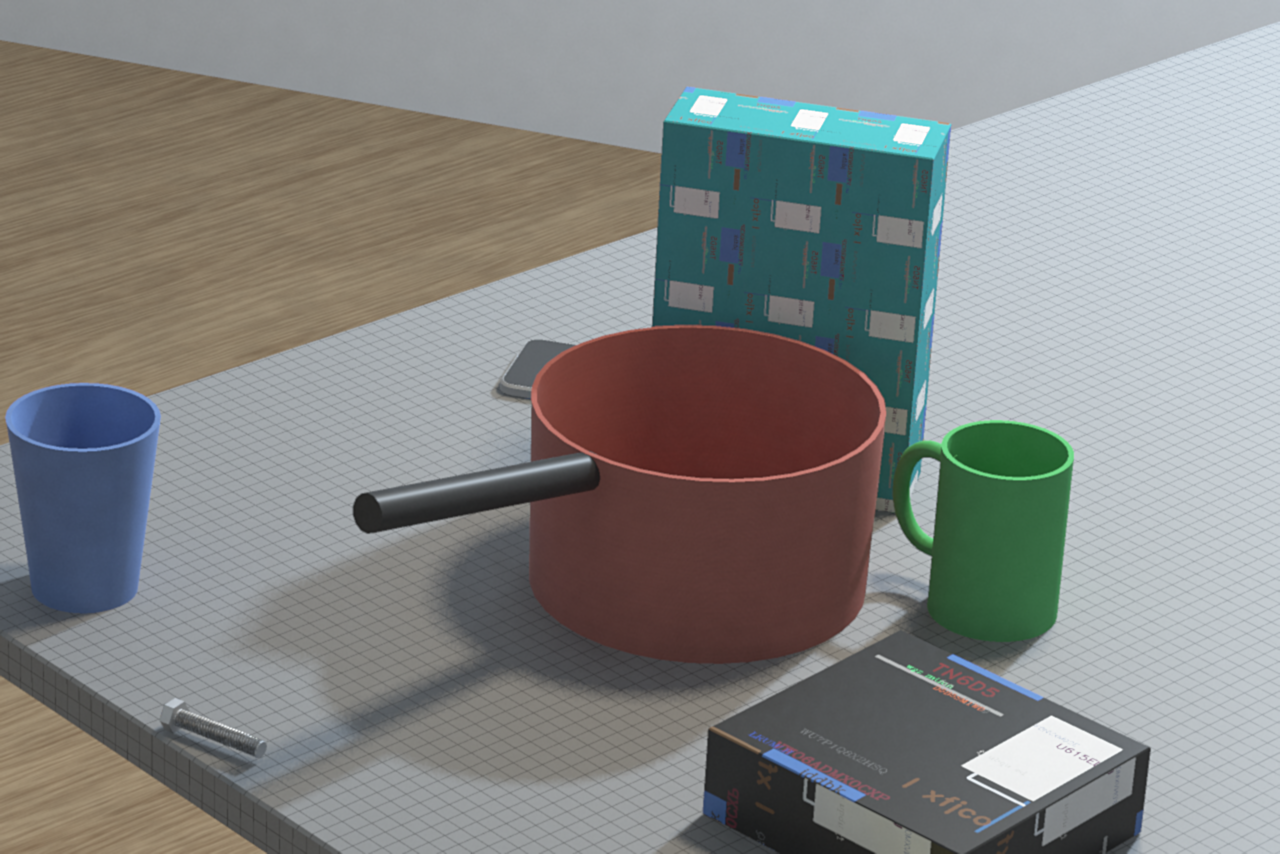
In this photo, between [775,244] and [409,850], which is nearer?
[409,850]

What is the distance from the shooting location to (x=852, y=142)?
247.1 cm

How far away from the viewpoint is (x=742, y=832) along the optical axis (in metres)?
2.224

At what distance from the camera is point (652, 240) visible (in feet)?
9.518

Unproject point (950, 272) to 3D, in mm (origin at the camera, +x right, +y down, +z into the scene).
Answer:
(208, -103, 2878)

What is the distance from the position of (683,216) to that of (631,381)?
0.101 m

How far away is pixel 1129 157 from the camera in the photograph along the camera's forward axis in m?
3.074

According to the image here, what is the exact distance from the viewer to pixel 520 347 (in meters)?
2.740

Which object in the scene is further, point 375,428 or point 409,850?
point 375,428

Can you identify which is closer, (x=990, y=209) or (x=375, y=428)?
(x=375, y=428)

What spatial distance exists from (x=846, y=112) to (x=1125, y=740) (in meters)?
0.467

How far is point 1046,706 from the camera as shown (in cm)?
225.5

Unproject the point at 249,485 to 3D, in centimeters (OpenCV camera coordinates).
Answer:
(-23.1, 3.5, 255.0)

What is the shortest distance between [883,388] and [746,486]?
0.216 metres

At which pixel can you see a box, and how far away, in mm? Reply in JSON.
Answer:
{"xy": [922, 764], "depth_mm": 2195}

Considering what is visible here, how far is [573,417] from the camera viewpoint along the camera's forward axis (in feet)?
8.171

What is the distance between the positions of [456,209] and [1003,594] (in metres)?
2.508

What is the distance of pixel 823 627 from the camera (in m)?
2.407
